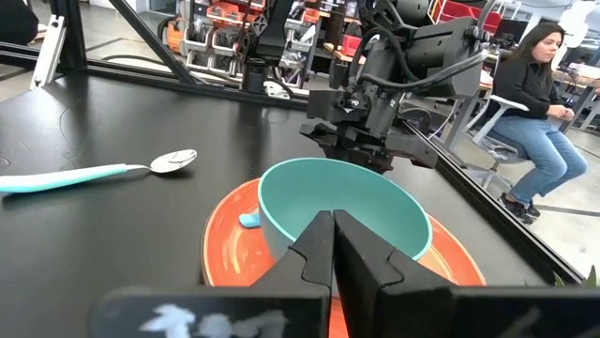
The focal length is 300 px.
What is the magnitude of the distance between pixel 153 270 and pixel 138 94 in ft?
1.407

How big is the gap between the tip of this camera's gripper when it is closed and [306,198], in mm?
205

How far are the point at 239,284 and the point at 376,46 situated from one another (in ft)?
0.986

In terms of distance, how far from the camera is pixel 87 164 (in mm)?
357

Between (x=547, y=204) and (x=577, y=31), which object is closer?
(x=547, y=204)

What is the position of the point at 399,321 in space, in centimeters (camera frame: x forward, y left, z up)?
(5.0, -1.6, -2.5)

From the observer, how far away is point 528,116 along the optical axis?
2042mm

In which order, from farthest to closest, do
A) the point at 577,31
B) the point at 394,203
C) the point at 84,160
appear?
the point at 577,31
the point at 84,160
the point at 394,203

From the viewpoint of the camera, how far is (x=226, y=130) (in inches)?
20.34

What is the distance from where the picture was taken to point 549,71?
2.025 m

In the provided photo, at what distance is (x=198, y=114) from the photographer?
55.2 centimetres

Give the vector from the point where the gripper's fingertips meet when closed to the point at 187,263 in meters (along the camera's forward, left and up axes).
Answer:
(0.159, 0.112, -0.064)

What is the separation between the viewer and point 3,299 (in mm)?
208

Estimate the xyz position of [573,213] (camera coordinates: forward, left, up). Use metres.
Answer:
(2.587, -2.341, -0.370)

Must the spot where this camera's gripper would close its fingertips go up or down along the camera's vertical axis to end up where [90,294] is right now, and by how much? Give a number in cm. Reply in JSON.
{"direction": "down", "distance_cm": 7.4}

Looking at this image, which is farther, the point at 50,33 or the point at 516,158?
the point at 516,158

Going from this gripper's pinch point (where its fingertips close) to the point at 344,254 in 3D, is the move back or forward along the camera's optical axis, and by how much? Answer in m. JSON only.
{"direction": "back", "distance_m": 0.026}

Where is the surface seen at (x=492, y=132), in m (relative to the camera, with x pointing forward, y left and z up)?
(2.199, -1.396, 0.275)

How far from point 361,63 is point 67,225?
0.367 metres

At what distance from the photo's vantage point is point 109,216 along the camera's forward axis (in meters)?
0.296

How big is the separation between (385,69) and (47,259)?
0.371 meters

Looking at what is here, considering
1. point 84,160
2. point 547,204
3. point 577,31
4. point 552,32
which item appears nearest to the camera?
point 84,160

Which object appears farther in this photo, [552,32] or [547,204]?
[547,204]

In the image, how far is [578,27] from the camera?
3.548 metres

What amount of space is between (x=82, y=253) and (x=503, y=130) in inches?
98.15

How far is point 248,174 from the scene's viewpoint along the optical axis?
1.369ft

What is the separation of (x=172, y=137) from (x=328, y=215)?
41.7 centimetres
